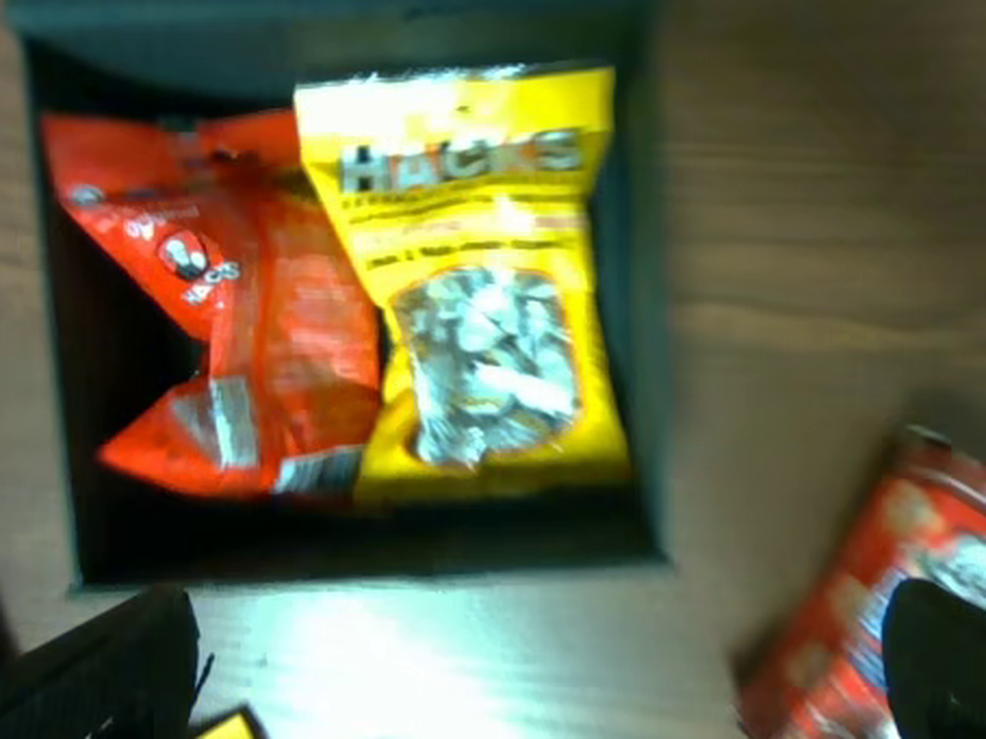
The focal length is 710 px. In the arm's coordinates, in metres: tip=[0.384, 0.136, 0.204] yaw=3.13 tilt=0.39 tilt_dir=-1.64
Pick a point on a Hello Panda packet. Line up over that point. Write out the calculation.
Hello Panda packet: pixel (952, 527)
Where the gripper would land: (519, 450)
Error right in the image ~ 0.163 m
Error up in the image ~ -0.026 m
Image right, in the arm's axes = (cos(yaw), sin(yaw)) = (cos(3.13), sin(3.13)) = (-1.000, 0.012)
Image up, in the arm's axes = (-sin(yaw), cos(yaw)) = (-0.012, -1.000)
Move = error right * image right + error up * image up = 0.163 * (-1.000, 0.012) + (-0.026) * (-0.012, -1.000) = (-0.163, 0.028) m
New position = tip + move = (0.384, 0.136) + (-0.163, 0.028) = (0.221, 0.164) m
Distance to move = sqrt((-0.163)**2 + 0.028**2) = 0.165 m
Lined up already (within 0.02 m)? 0.165 >= 0.02, so no
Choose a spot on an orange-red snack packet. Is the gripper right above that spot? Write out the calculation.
Orange-red snack packet: pixel (191, 200)
Where the gripper would land: (519, 450)
Error right in the image ~ -0.116 m
Error up in the image ~ 0.091 m
Image right, in the arm's axes = (cos(yaw), sin(yaw)) = (cos(3.13), sin(3.13)) = (-1.000, 0.012)
Image up, in the arm's axes = (-sin(yaw), cos(yaw)) = (-0.012, -1.000)
Move = error right * image right + error up * image up = -0.116 * (-1.000, 0.012) + 0.091 * (-0.012, -1.000) = (0.115, -0.092) m
New position = tip + move = (0.384, 0.136) + (0.115, -0.092) = (0.499, 0.044) m
Distance to move = sqrt(0.115**2 + (-0.092)**2) = 0.147 m
Lined up (within 0.02 m)? 0.147 >= 0.02, so no
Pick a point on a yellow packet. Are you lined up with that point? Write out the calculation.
Yellow packet: pixel (451, 154)
Where the gripper would land: (519, 450)
Error right in the image ~ -0.026 m
Error up in the image ~ 0.110 m
Image right, in the arm's axes = (cos(yaw), sin(yaw)) = (cos(3.13), sin(3.13)) = (-1.000, 0.012)
Image up, in the arm's axes = (-sin(yaw), cos(yaw)) = (-0.012, -1.000)
Move = error right * image right + error up * image up = -0.026 * (-1.000, 0.012) + 0.110 * (-0.012, -1.000) = (0.025, -0.110) m
New position = tip + move = (0.384, 0.136) + (0.025, -0.110) = (0.409, 0.026) m
Distance to move = sqrt(0.025**2 + (-0.110)**2) = 0.113 m
Lined up (within 0.02 m)? 0.113 >= 0.02, so no
